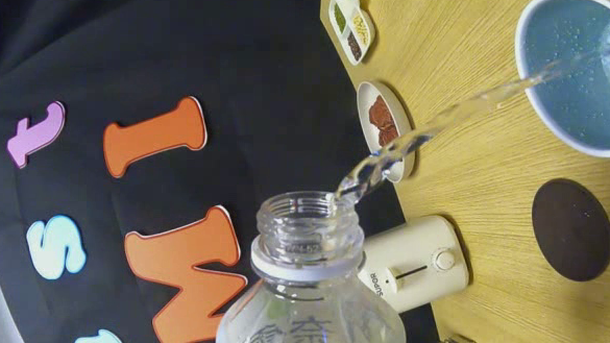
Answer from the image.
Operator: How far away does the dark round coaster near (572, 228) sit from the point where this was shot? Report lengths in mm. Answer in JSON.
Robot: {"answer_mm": 219}
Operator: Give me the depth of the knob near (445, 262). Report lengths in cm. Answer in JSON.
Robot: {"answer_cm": 39.9}
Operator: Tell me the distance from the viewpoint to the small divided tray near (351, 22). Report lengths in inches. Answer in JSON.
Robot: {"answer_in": 20.9}
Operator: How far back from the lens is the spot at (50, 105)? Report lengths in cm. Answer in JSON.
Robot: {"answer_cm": 83.0}
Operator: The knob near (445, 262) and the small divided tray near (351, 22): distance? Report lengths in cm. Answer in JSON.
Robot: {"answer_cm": 45.7}
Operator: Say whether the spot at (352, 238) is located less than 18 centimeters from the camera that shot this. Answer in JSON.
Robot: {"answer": true}
